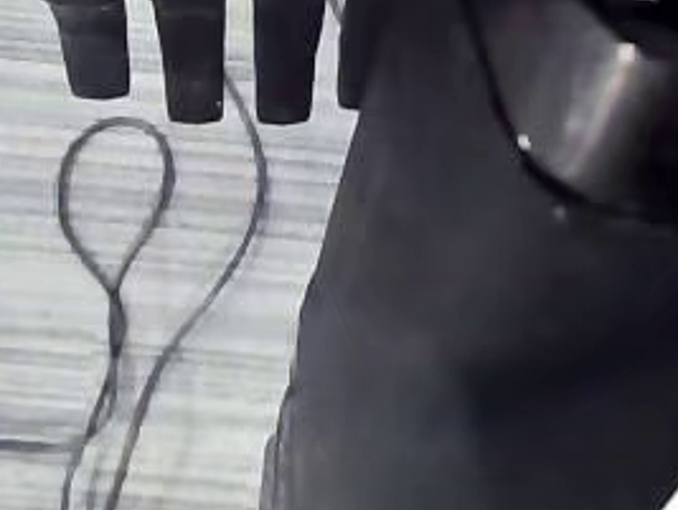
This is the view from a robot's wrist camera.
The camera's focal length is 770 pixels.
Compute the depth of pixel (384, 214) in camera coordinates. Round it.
about 7 centimeters

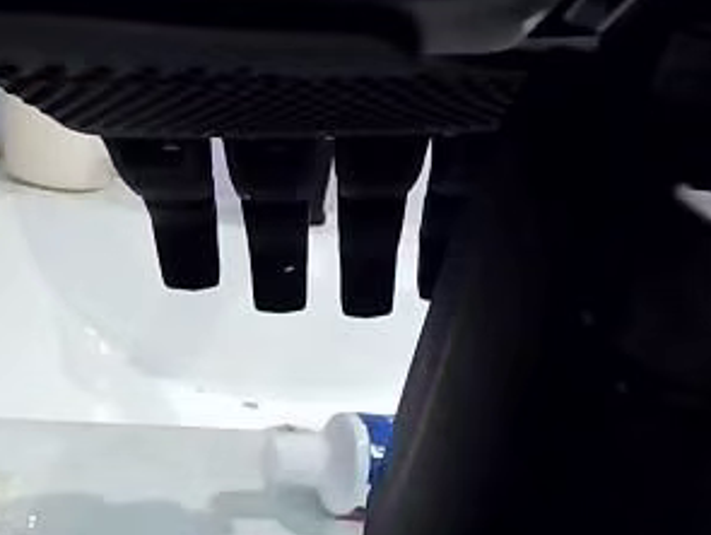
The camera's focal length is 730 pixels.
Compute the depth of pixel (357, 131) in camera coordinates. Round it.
about 8 centimeters

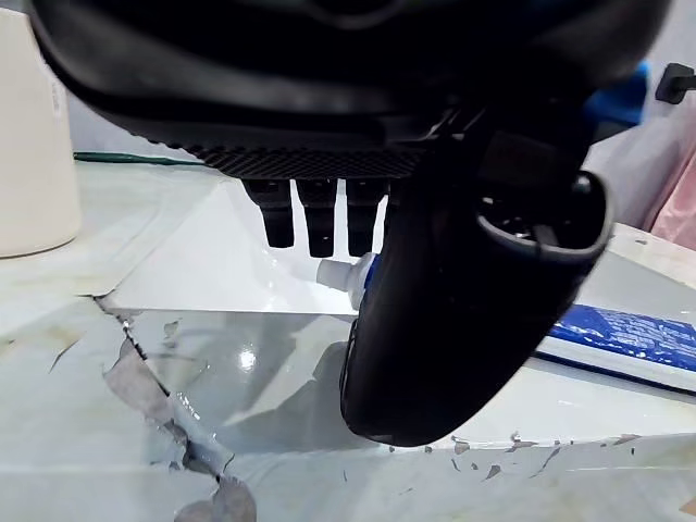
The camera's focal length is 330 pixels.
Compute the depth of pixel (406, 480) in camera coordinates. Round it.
about 10 centimeters

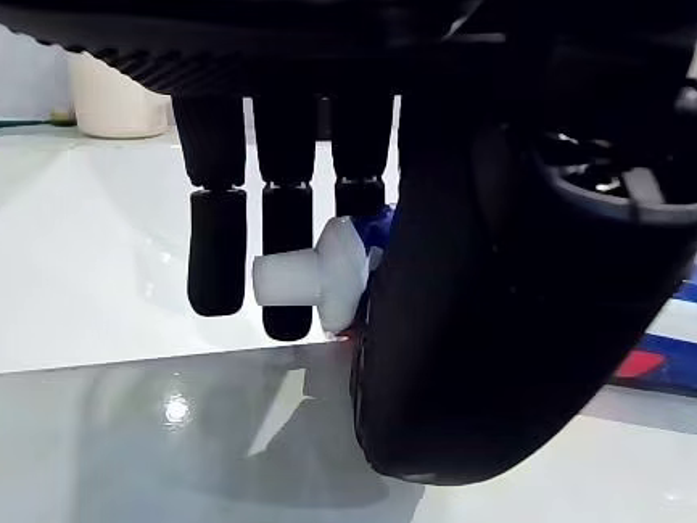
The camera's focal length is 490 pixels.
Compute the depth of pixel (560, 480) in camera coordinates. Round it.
about 10 centimeters

